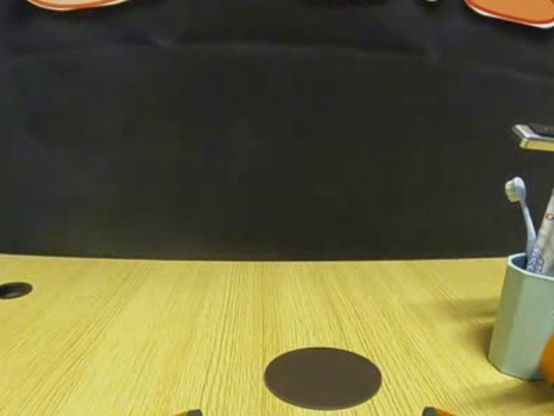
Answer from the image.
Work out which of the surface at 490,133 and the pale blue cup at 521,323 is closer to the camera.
pale blue cup at 521,323
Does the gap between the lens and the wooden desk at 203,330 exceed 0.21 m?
Yes.
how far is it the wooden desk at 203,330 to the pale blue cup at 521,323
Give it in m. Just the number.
0.303
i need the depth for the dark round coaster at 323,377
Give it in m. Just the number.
0.351
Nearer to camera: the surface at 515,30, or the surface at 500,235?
surface at 515,30
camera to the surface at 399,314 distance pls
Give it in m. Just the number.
0.479
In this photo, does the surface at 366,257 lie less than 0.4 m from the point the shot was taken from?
No.
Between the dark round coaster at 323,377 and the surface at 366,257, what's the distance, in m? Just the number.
0.321
